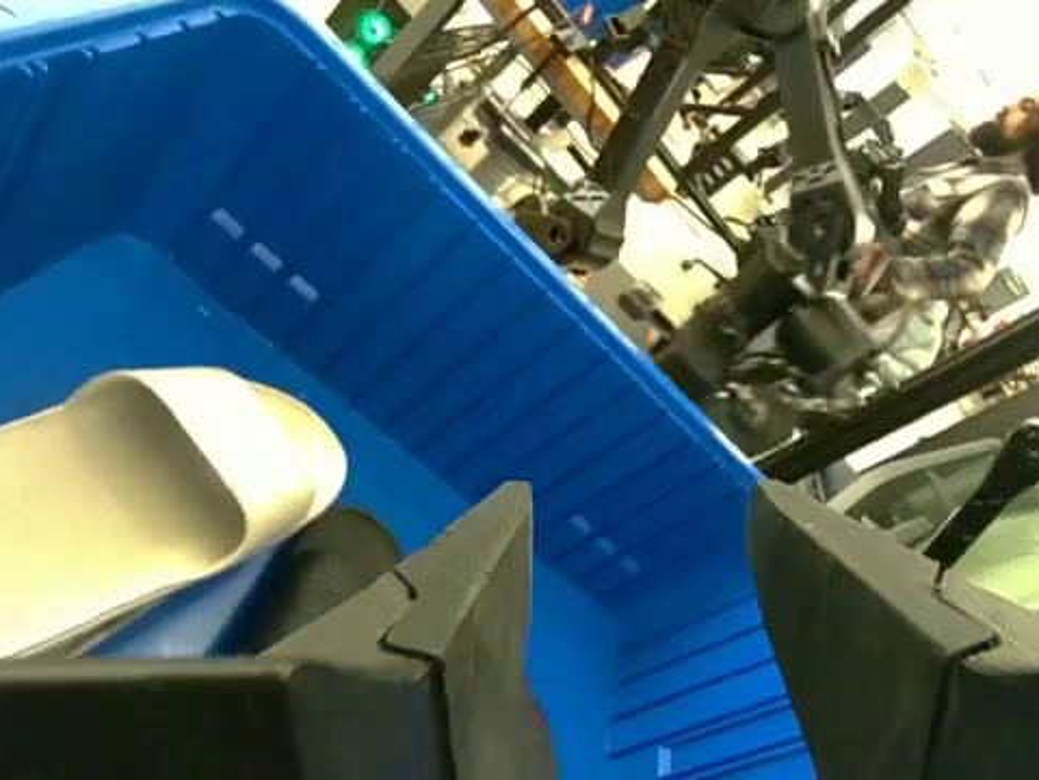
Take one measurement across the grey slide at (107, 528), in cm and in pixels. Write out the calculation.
Physical span ≈ 9.9 cm
Opposite edges: (56, 405), (142, 611)
Apparent span = √((142 − 56)² + (611 − 405)²) = 223 px
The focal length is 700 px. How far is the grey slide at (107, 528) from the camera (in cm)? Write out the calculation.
Depth = focal length × physical span ÷ apparent span = 700 × 9.9 ÷ 223 = 31.1 cm
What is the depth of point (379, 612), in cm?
6.6
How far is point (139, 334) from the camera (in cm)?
45.6
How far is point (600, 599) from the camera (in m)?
0.654
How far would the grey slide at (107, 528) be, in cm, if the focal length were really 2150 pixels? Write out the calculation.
Depth = focal length × physical span ÷ apparent span = 2150 × 9.9 ÷ 223 = 95.4 cm
